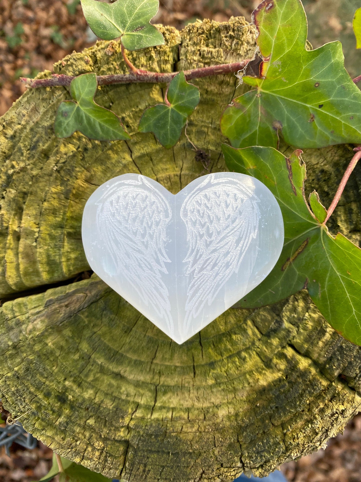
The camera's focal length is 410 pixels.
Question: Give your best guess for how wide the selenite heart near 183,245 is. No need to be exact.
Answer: 3 inches.

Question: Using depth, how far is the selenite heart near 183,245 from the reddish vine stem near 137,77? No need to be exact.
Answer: 3 inches.

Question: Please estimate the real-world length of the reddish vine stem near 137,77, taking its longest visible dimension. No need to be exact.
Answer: 3 inches.

